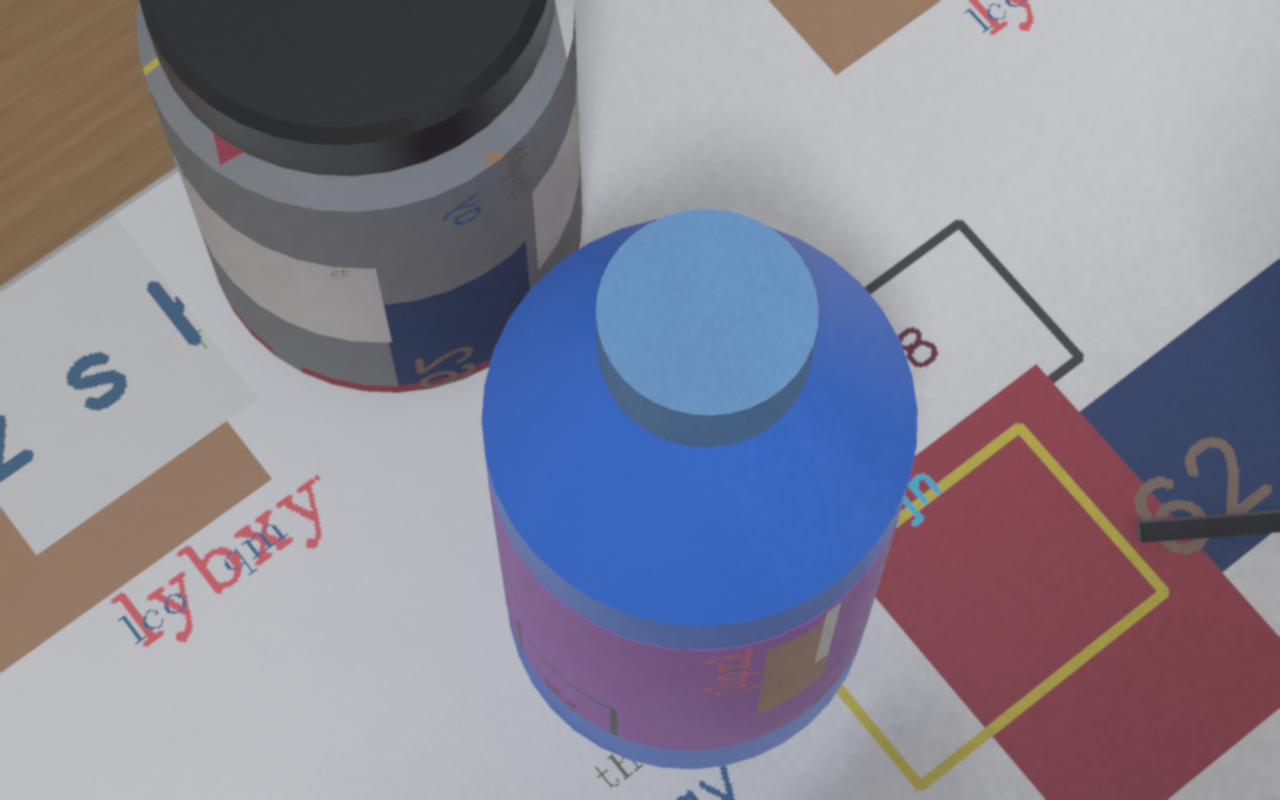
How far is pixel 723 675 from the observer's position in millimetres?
427

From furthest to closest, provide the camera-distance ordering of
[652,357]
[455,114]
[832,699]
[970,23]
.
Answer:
[970,23]
[832,699]
[455,114]
[652,357]

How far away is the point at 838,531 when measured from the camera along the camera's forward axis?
39.9 centimetres

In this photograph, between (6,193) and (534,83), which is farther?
(6,193)

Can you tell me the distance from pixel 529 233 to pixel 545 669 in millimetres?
74

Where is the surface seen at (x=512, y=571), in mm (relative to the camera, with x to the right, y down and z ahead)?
(-20, 27, 435)

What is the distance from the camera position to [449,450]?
508 millimetres

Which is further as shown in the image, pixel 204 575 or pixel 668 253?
pixel 204 575

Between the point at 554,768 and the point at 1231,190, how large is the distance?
0.558ft

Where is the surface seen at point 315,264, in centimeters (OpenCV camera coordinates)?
(-5.3, -2.2, 45.2)

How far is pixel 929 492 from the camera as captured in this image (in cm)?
50.6

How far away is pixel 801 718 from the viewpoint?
1.576 ft

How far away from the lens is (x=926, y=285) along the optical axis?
20.48 inches

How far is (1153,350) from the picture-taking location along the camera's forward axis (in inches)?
20.31

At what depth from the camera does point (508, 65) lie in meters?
0.418

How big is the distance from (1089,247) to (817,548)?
0.147 m

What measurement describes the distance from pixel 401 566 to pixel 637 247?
0.465 ft
